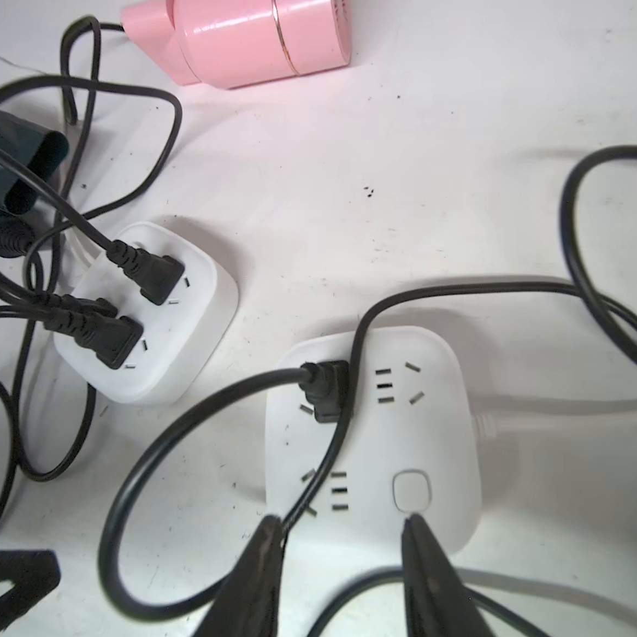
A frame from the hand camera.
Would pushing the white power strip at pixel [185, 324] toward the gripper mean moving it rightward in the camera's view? yes
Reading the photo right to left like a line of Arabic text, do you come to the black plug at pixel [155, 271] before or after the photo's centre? after
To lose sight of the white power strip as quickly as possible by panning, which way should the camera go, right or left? right
